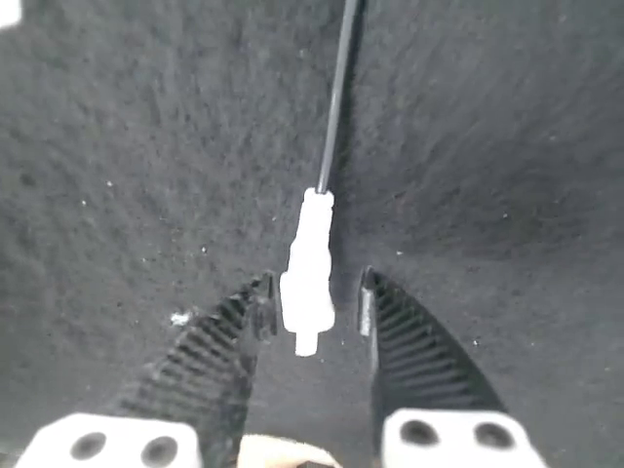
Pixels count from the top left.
From the viewpoint of this photo, the plug lead @ (336,97) is 11.1cm away.
In this image, the depth of the surface at (270,329) is roughly 12.2cm.
Between the surface at (450,213) and the surface at (346,416), the one that lies farther from the camera is the surface at (346,416).
The extra depth of the surface at (592,323) over the surface at (191,76) is 3.3cm.
The surface at (346,416) and the plug lead @ (336,97) sit about 12.4cm from each other.
The actual distance between the surface at (450,213) and the surface at (437,155) is close to 1.8cm.
The surface at (437,155) appears at a camera distance of 11.7cm.
